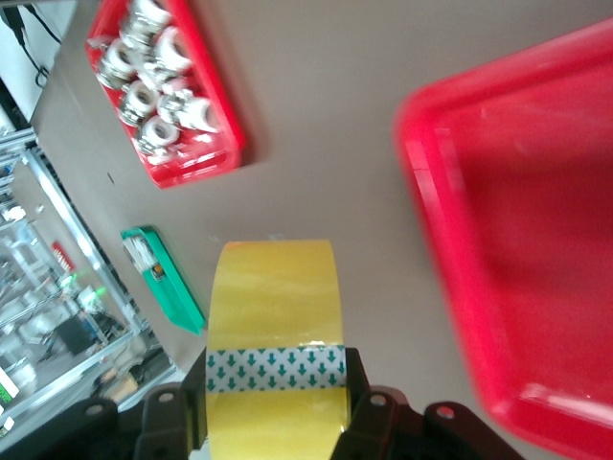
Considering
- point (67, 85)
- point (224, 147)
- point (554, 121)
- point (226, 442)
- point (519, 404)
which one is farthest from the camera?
point (67, 85)

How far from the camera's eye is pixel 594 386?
303 millimetres

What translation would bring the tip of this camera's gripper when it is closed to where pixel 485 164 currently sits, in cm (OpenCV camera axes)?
(14.3, -11.0, 11.4)

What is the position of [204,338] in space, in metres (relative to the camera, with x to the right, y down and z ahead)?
(-0.317, 0.325, 1.122)

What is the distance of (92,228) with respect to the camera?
1548 millimetres

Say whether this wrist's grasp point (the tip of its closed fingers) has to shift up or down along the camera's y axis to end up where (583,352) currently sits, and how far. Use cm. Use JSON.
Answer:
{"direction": "down", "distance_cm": 3.7}

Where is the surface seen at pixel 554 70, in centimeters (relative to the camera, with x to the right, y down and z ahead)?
(14.2, -9.3, 21.3)

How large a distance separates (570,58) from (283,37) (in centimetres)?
24.4

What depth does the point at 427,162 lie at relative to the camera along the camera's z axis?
288 millimetres

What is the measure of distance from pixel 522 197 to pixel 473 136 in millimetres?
57

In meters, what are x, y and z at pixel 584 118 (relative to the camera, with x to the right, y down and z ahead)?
(0.167, -0.068, 0.222)

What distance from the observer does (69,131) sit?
3.493 ft

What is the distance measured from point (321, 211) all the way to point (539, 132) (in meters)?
0.245

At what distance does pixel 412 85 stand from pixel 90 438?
0.291m

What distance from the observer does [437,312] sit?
0.390m

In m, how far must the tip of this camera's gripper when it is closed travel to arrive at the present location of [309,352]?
0.039

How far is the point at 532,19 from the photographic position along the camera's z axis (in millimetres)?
218

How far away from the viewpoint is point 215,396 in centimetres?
12.7

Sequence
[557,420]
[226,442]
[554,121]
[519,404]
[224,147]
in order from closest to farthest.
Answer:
1. [226,442]
2. [554,121]
3. [557,420]
4. [519,404]
5. [224,147]

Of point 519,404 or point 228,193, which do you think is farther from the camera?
point 228,193

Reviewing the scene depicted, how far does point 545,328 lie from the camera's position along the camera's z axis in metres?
0.308

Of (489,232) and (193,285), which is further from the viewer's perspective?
(193,285)

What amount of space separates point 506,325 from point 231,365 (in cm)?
29.3

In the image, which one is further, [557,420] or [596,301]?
[557,420]

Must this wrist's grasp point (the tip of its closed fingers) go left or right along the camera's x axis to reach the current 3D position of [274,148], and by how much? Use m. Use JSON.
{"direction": "left", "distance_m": 0.031}

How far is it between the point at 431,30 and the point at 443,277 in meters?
0.197

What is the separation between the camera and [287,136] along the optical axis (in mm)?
418
